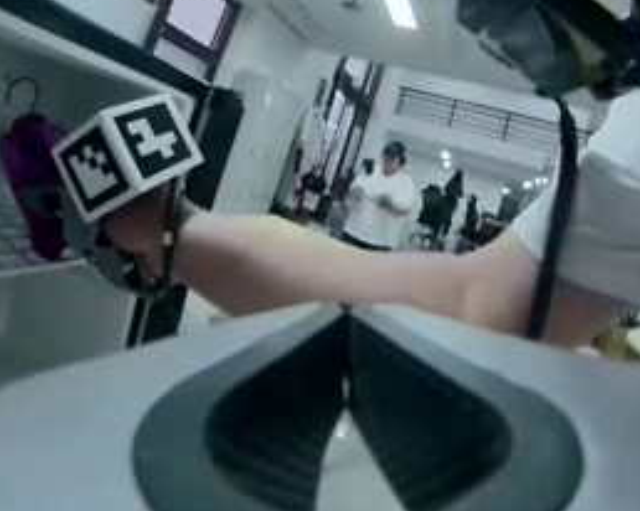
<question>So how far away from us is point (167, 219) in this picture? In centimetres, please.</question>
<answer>27.9</answer>
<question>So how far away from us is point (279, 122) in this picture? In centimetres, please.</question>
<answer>332.2</answer>
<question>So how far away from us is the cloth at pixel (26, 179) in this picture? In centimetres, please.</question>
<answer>30.8</answer>
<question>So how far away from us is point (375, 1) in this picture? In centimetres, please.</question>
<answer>257.2</answer>
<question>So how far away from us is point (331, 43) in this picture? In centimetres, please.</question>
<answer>339.3</answer>
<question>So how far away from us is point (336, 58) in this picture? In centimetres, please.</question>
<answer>358.7</answer>
